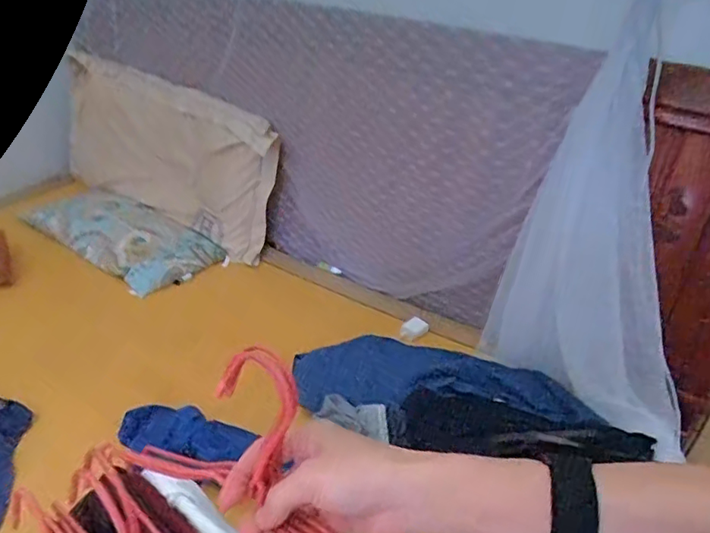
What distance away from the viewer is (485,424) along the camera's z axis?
3.325ft

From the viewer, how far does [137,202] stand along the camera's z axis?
4.656 ft

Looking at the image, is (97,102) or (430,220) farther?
(97,102)

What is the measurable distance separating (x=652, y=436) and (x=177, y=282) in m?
0.999

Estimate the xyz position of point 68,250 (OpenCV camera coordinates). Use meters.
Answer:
(-0.669, -0.036, 1.300)

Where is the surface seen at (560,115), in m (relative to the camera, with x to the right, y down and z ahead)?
(0.313, -0.230, 0.845)

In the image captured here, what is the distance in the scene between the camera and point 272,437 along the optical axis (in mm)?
342

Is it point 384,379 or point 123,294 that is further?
point 123,294

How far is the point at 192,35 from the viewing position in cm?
118.7

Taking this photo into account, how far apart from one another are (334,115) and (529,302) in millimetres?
559

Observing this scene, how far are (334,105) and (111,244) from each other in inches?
26.16

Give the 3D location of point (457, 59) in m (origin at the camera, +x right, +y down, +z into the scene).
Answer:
(0.152, -0.306, 0.824)

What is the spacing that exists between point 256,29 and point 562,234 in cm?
69.1

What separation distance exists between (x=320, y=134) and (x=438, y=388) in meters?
0.541

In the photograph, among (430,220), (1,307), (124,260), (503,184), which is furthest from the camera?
(124,260)

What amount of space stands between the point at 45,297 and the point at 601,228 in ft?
3.809

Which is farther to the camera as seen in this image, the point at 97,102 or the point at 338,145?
the point at 97,102

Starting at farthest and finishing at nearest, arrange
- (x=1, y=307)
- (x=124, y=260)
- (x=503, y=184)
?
(x=124, y=260)
(x=1, y=307)
(x=503, y=184)

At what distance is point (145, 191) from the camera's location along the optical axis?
4.644 feet

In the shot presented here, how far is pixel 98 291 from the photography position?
1.244 meters

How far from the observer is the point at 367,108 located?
98.7 centimetres

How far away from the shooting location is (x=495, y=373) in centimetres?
101.4

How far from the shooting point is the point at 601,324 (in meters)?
1.238
